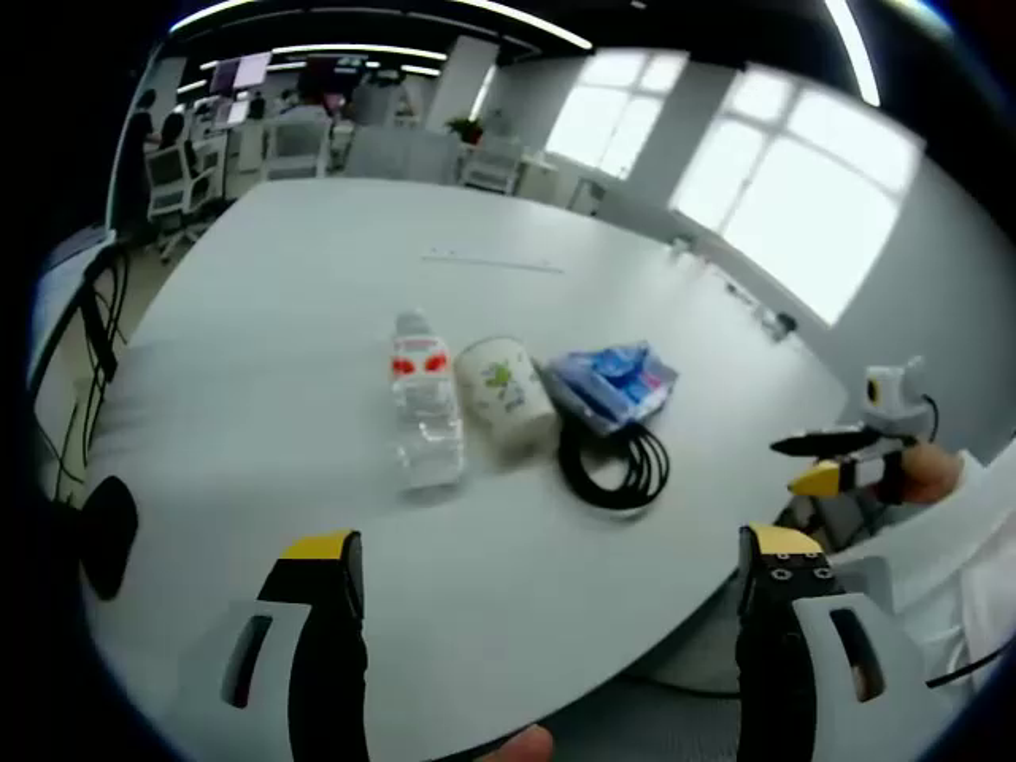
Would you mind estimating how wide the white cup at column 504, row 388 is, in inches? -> 2.3 inches
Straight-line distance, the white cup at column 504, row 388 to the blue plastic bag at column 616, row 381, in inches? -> 4.9 inches
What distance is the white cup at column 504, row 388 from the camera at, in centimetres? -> 26.5 centimetres
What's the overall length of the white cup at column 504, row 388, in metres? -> 0.098 metres
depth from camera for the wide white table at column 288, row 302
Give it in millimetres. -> 314 millimetres
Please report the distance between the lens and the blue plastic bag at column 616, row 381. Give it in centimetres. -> 33.1 centimetres
